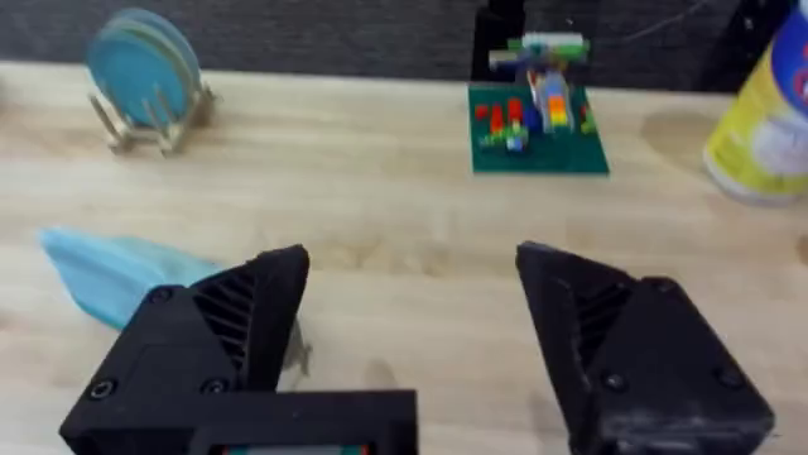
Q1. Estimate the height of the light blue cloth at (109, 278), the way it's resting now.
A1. 9.2 cm

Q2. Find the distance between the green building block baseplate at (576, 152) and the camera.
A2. 55.7 cm

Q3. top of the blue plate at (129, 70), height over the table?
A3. 11.7 cm

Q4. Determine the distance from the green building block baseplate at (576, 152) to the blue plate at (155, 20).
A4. 52.4 cm

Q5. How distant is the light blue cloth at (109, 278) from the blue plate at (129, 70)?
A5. 28.0 cm

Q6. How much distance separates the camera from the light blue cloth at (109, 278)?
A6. 39.3 cm

